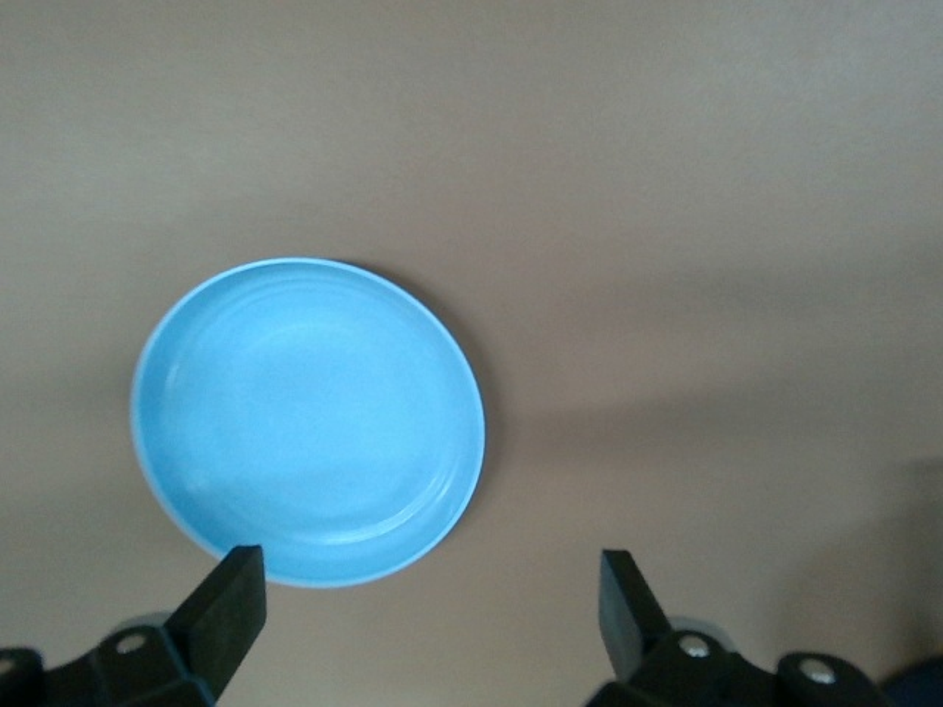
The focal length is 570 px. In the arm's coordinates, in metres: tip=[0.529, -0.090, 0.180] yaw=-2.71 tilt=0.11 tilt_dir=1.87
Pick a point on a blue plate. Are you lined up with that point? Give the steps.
Blue plate: at (310, 416)
Going straight down, the gripper lands at: (457, 392)
Offset right in the image ≈ -0.090 m
Offset up in the image ≈ -0.016 m
Image right, in the arm's axes = (cos(yaw), sin(yaw)) = (cos(-2.71), sin(-2.71)) = (-0.908, -0.418)
Image up, in the arm's axes = (-sin(yaw), cos(yaw)) = (0.418, -0.908)
Move = offset right × image right + offset up × image up = -0.090 × (-0.908, -0.418) + (-0.016) × (0.418, -0.908) = (0.075, 0.052) m
Target = tip + move = (0.529, -0.090) + (0.075, 0.052) = (0.604, -0.038) m
Length of the move = √(0.075² + 0.052²) = 0.091 m
Lined up (within 0.02 m)? 0.091 ≥ 0.02, so no
